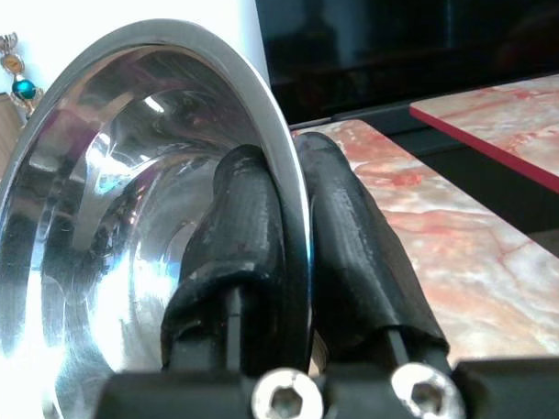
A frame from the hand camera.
real distance pixel 216,3 to pixel 1,204 (mm) ... 906
sensor-to-pixel 162,122 distance (mm) ... 131
distance camera to pixel 216,3 (mm) ... 894
which farther pixel 1,204 or pixel 318,212 ... pixel 1,204
lens-to-pixel 50,112 distance (mm) ... 132
depth to pixel 366,358 (mm) ... 69
estimated depth of pixel 102,190 (mm) ... 149
